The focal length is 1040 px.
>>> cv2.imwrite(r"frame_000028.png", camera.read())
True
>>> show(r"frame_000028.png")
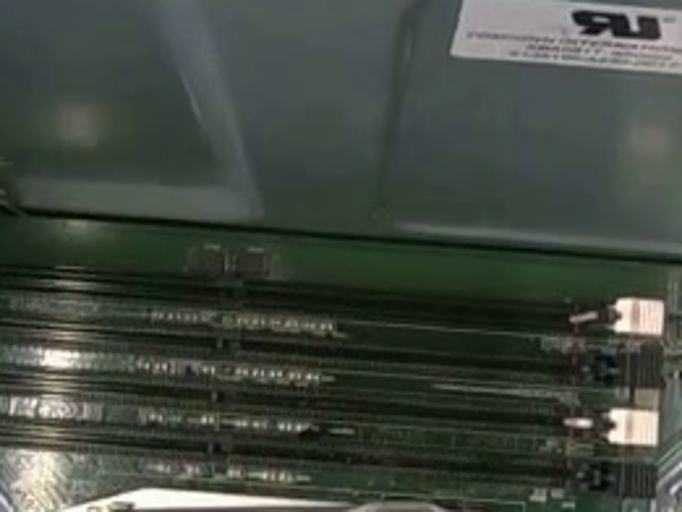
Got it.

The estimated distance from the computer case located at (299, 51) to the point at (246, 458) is 108 millimetres.
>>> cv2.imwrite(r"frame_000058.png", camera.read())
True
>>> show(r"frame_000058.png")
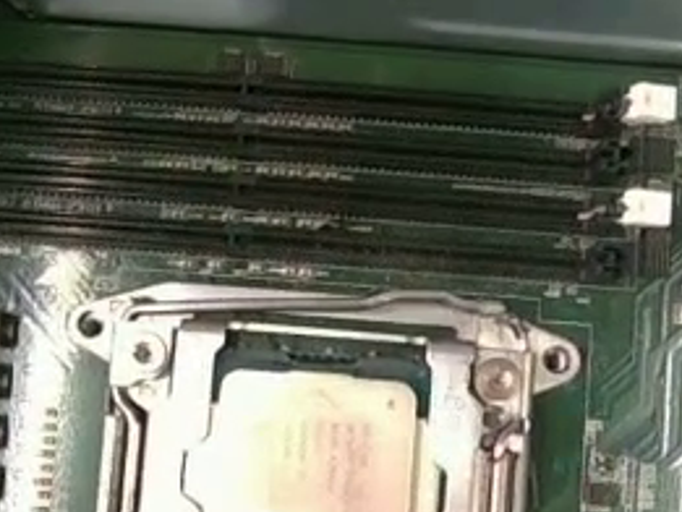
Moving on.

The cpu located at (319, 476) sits 197 millimetres from the camera.
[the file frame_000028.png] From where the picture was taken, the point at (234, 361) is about 206 millimetres away.
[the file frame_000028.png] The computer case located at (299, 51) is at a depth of 114 millimetres.
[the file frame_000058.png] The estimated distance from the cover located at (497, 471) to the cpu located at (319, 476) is 34 millimetres.
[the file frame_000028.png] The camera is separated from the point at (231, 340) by 206 millimetres.
